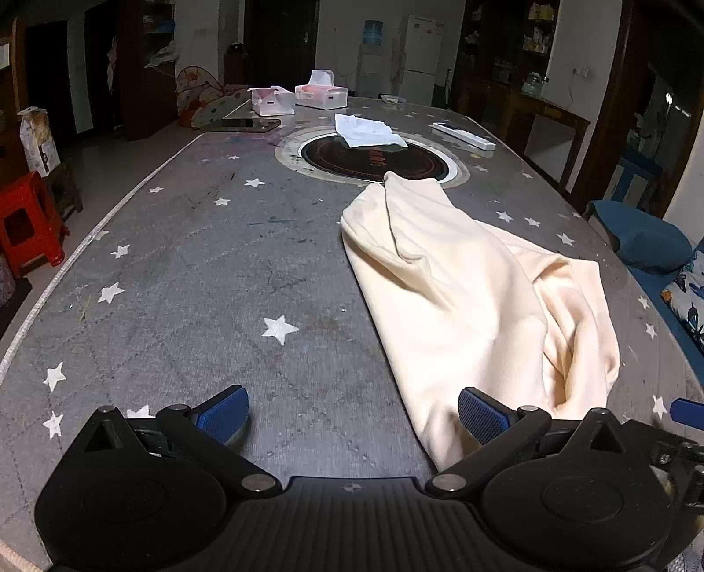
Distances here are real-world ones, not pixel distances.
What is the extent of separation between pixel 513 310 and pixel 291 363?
150 millimetres

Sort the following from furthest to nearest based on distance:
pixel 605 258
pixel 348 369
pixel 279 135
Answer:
pixel 279 135 → pixel 605 258 → pixel 348 369

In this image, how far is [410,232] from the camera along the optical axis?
0.968ft

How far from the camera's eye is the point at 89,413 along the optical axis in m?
0.15

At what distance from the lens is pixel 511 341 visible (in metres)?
0.18

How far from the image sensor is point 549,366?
203 millimetres

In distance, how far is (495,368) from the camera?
0.594 ft

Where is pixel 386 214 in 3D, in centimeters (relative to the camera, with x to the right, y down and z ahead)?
(3.3, -9.8, 32.4)

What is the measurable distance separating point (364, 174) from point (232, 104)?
127.51 inches

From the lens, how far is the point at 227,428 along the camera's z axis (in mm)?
114

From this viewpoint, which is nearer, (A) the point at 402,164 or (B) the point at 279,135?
(A) the point at 402,164

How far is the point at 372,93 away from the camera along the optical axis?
398.3cm

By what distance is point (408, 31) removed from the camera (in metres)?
3.04

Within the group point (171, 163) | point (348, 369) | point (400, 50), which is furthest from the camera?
point (400, 50)

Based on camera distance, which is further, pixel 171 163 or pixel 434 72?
pixel 434 72

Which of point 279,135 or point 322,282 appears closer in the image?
point 322,282

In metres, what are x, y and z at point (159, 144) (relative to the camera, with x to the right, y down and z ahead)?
(-1.895, -1.607, 2.480)

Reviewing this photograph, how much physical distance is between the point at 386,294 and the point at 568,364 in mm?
143

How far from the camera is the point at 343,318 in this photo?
0.23 meters

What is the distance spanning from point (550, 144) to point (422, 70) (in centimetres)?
232.6

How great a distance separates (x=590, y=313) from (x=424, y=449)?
162 millimetres

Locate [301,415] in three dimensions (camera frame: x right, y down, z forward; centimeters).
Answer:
(-2.9, 5.9, 17.4)

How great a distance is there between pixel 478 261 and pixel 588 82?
2706 millimetres
